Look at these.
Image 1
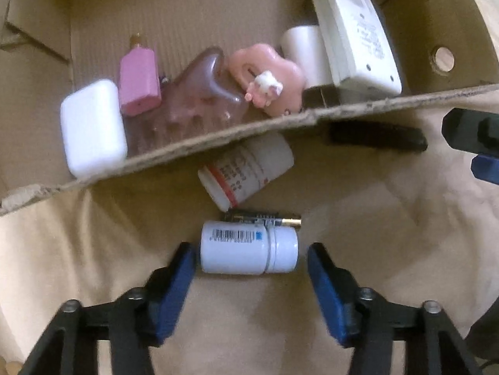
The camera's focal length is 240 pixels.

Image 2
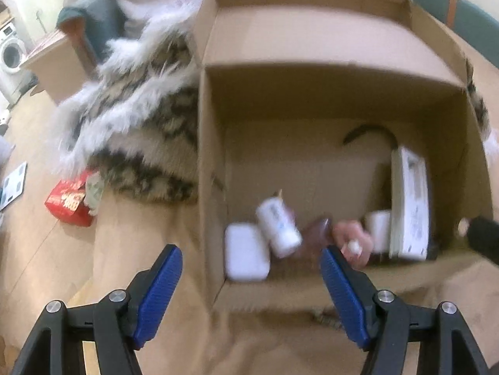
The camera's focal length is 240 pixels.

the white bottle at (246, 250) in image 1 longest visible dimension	47 mm.
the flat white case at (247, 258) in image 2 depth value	213 mm.
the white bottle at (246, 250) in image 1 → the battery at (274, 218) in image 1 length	30 mm.
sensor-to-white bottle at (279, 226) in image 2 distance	202 mm.
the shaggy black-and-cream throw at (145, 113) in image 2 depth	228 mm.
